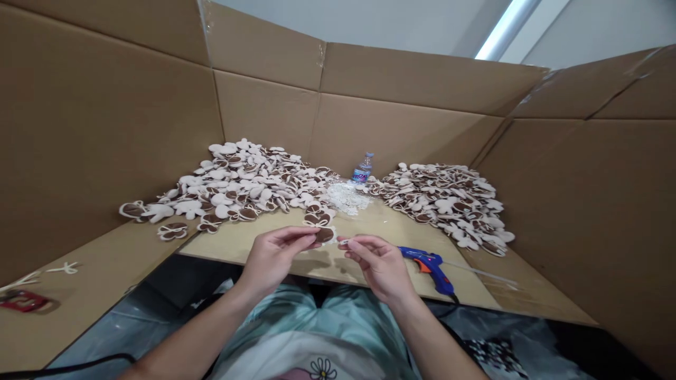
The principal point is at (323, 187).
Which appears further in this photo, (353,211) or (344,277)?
(353,211)

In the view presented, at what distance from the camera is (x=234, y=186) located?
53.0 cm

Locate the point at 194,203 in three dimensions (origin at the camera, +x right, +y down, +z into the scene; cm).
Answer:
(-32.6, 5.3, 42.1)

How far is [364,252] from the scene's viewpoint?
9.71 inches

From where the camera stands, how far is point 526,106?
53.8cm

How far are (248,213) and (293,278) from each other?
0.302 m

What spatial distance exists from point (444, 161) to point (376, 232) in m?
0.579

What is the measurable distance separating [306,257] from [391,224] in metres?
0.302

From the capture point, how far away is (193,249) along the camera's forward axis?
0.345 meters

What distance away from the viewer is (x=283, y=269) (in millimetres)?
207

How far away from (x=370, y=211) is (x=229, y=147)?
597 mm

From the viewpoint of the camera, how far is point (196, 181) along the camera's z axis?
1.580 ft

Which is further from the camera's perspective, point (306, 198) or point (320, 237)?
point (306, 198)

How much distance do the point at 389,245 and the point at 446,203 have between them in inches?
15.60

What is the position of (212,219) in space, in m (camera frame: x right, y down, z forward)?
(-0.264, 0.100, 0.399)

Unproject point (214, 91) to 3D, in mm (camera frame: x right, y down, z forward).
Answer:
(-348, -413, 533)

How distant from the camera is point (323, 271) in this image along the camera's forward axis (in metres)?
0.334

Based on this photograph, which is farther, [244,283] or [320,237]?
[320,237]

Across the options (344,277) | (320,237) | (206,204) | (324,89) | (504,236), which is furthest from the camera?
(324,89)

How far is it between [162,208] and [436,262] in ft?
2.185

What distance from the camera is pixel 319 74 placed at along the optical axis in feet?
1.994

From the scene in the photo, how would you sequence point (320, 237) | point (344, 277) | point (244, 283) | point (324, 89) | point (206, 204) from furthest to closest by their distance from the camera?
1. point (324, 89)
2. point (206, 204)
3. point (344, 277)
4. point (320, 237)
5. point (244, 283)

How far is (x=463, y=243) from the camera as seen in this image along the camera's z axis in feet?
1.522
